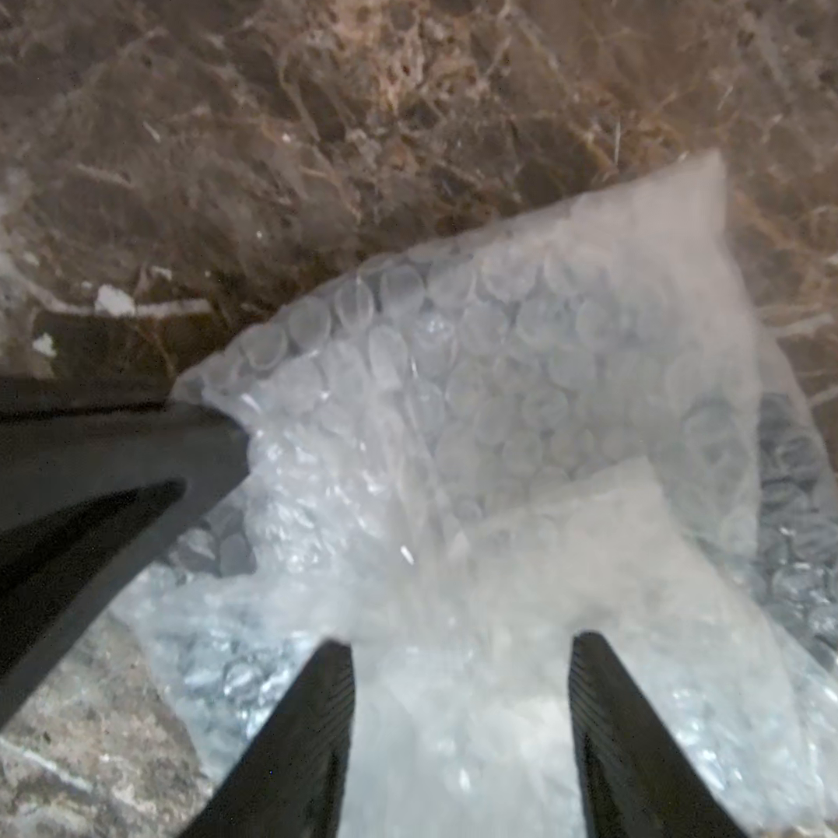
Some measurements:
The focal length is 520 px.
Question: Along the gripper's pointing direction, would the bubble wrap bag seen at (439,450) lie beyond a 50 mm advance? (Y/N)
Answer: N

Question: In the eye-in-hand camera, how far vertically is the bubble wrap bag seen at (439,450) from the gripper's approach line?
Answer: up 25 mm

